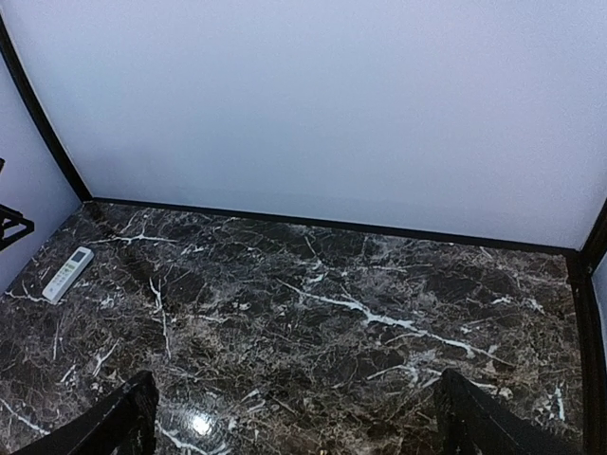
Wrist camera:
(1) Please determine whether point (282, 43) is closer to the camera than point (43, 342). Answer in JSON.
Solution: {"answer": true}
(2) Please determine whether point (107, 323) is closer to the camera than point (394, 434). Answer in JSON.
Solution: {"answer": false}
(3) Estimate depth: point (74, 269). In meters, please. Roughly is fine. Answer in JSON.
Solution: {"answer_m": 0.55}
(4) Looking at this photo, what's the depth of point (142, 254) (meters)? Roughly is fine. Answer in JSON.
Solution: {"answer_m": 0.56}
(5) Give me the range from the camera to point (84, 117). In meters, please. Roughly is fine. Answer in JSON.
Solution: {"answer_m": 0.61}
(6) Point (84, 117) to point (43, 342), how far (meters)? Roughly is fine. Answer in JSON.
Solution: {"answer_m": 0.49}
